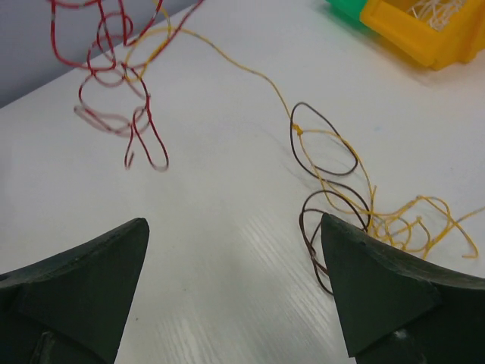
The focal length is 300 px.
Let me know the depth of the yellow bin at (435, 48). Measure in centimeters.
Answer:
around 29 centimeters
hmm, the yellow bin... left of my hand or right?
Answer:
right
